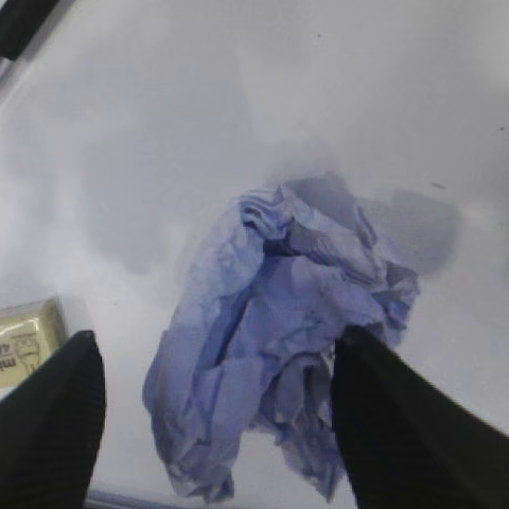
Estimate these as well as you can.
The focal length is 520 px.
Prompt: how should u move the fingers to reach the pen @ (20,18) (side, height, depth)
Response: 0.050m to the left, 0.068m up, 0.050m forward

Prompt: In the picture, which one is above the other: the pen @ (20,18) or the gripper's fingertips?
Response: The pen @ (20,18)

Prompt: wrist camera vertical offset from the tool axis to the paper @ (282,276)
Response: 0.014m up

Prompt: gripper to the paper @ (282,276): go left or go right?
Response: Right

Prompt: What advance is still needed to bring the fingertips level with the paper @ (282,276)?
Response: 0.007m

